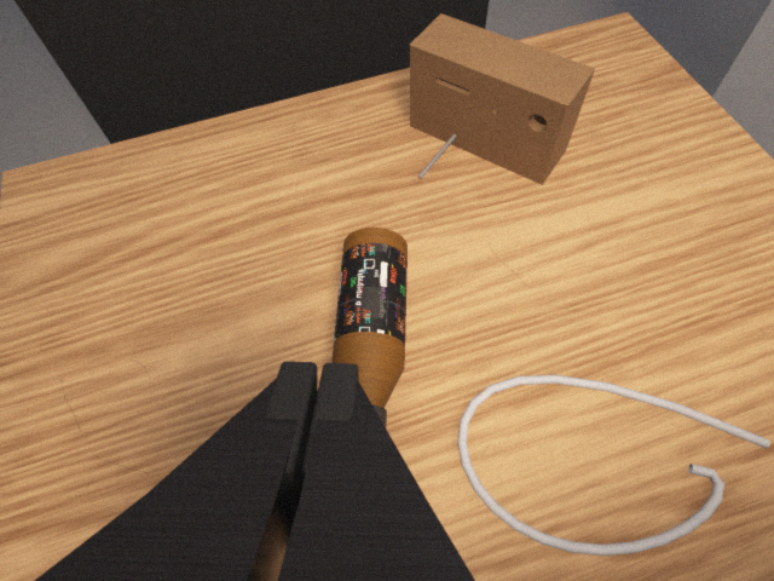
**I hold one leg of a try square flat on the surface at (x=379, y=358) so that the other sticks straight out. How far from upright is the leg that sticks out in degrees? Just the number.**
32

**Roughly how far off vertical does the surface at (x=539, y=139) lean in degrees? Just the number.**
0

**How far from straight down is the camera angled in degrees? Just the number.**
30

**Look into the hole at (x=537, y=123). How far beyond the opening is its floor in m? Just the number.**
0.010

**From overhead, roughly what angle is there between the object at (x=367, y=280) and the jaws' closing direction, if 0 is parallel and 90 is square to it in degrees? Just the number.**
89

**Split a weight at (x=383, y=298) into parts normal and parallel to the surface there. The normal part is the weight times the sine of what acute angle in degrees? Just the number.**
66

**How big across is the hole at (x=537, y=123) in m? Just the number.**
0.017

